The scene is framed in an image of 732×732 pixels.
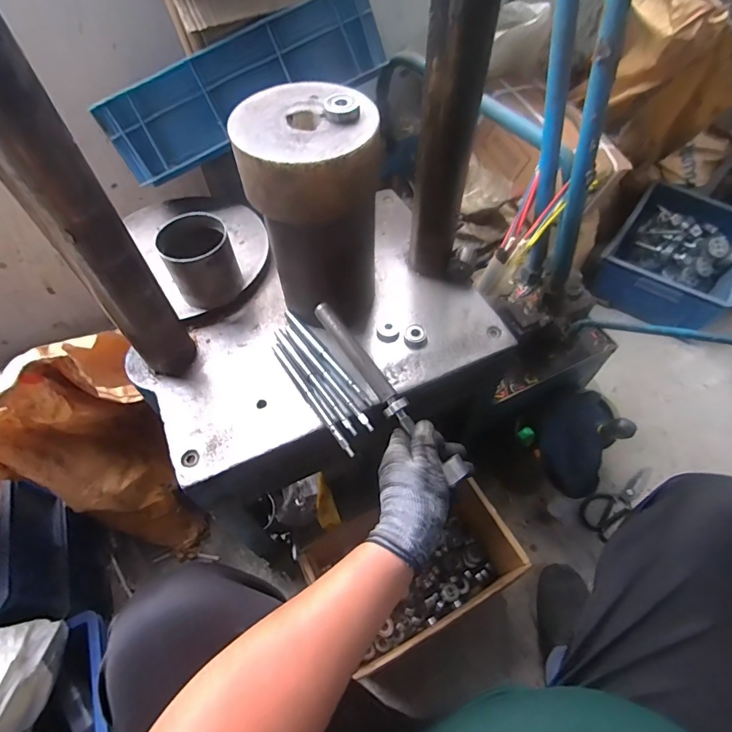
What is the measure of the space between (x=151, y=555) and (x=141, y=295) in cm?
59.1

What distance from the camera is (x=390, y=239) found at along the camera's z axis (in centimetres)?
69.7

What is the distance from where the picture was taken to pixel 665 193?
3.880 feet

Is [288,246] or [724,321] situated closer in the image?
[288,246]

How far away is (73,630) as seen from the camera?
0.66m

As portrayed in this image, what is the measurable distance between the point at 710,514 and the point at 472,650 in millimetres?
470

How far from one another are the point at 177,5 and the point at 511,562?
0.92 m

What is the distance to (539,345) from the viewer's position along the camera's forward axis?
0.74 meters

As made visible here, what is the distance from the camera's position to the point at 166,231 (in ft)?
1.81

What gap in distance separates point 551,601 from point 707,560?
424 mm

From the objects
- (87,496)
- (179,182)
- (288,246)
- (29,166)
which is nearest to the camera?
(29,166)

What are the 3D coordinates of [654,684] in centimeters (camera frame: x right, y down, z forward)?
(25.0, 27.6, 37.7)

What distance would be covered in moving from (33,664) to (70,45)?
0.94 meters

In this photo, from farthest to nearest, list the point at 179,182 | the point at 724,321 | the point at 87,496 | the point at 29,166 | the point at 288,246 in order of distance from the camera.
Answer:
the point at 724,321
the point at 179,182
the point at 87,496
the point at 288,246
the point at 29,166

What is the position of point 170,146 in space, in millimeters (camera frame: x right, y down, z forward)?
(-290, -325, 645)

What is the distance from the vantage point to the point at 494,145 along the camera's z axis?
104.1 cm

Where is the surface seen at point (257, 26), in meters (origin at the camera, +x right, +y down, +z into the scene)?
(-0.151, -0.472, 0.605)

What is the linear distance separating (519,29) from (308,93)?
706 mm

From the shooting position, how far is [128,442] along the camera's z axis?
2.367 ft

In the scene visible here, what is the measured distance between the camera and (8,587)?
1.908 feet

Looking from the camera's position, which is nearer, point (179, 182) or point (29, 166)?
point (29, 166)

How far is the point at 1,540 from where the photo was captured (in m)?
0.60

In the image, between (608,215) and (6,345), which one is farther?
(608,215)
